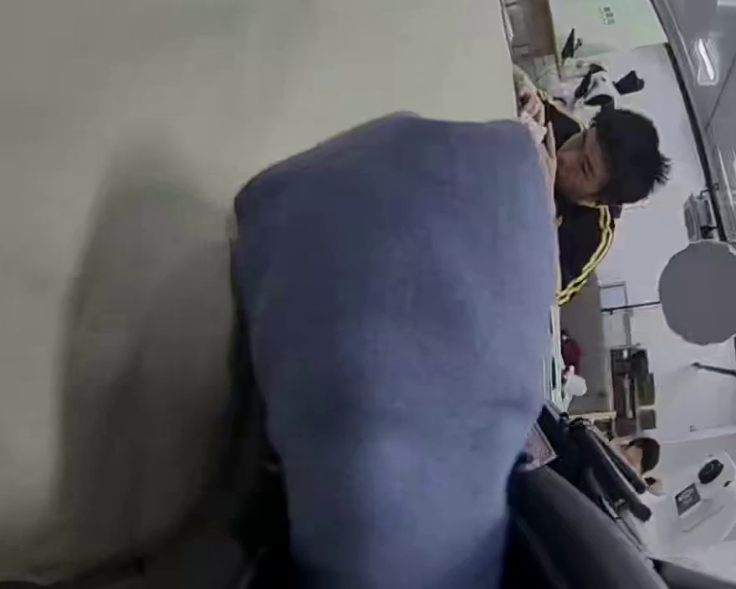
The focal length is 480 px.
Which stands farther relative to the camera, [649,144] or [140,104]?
[649,144]

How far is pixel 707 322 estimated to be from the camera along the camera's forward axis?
3.073m

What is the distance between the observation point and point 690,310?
319.2cm

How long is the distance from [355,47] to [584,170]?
2.938ft

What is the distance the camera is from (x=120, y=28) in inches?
2.98

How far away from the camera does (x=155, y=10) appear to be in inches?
3.27

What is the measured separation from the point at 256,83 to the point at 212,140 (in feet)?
0.087

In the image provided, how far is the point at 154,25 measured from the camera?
0.083 meters

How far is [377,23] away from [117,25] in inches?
6.20

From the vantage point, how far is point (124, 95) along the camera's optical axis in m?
0.079

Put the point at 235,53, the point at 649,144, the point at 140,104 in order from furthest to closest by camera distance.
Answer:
the point at 649,144, the point at 235,53, the point at 140,104

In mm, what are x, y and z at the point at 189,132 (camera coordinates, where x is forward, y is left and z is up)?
(96, 40, 34)

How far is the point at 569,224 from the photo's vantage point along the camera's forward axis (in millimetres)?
1069

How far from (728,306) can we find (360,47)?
154.87 inches

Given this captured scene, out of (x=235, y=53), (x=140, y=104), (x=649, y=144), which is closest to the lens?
(x=140, y=104)

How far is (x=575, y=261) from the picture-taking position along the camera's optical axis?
1.031 metres

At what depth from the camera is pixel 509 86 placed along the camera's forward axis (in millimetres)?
726

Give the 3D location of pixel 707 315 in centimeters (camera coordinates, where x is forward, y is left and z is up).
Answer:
(308.1, -261.0, -25.1)

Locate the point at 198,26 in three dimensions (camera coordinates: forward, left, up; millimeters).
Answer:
(96, 41, 62)

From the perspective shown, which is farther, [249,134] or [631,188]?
[631,188]

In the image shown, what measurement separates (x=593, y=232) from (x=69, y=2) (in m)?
1.153
